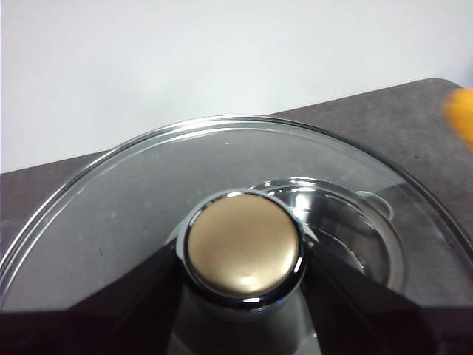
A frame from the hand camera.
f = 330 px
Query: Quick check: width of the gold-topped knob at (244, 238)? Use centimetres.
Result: 3.4
